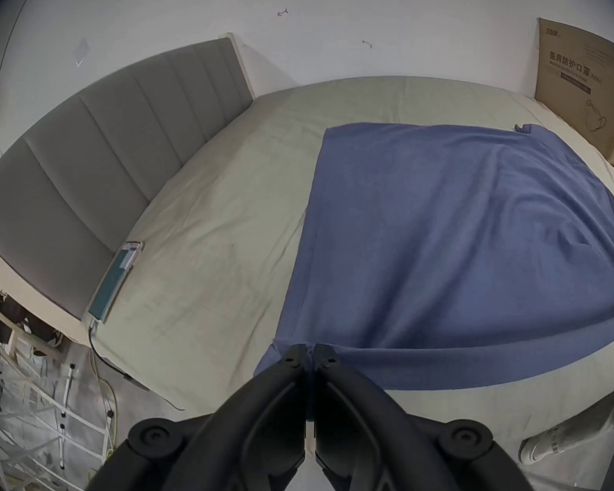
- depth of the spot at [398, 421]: 1.8 inches
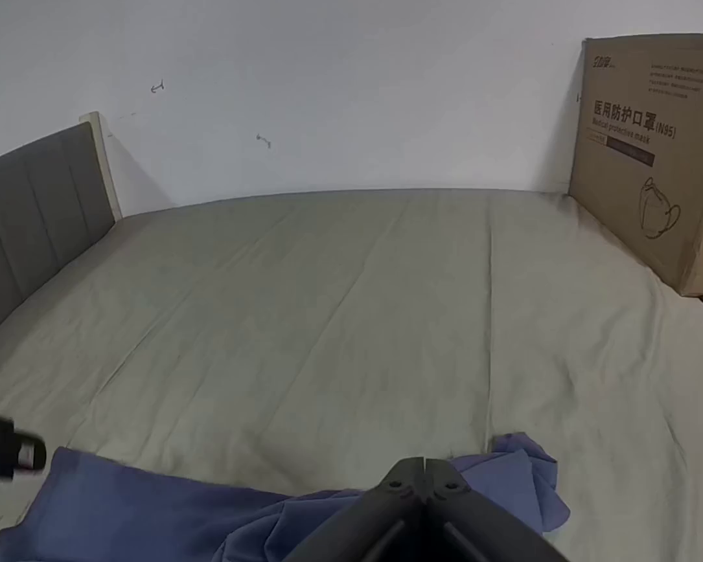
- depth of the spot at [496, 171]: 39.6 inches
